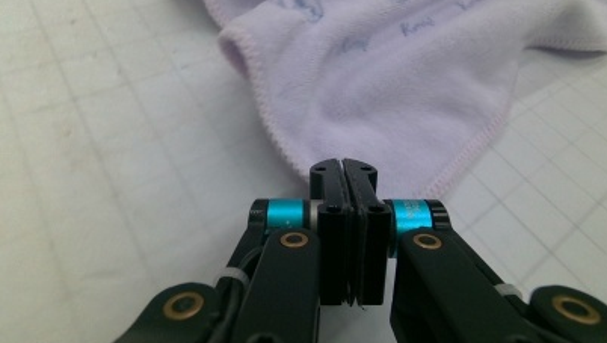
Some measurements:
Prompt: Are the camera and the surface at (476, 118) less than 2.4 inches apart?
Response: nope

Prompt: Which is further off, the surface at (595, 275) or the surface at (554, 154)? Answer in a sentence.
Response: That's the surface at (554, 154).

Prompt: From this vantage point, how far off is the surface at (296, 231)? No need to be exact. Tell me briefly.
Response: Roughly 3 inches from the viewpoint.

